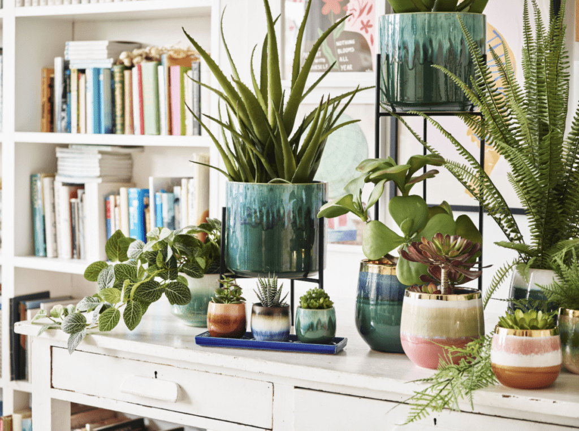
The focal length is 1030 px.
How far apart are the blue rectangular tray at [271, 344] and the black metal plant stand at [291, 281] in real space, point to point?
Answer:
Roughly 0.25 metres.
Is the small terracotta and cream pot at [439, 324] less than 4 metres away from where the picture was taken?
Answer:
Yes.
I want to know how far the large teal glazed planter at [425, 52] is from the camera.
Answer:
Roughly 2.02 metres.
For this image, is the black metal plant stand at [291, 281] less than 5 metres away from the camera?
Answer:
Yes.
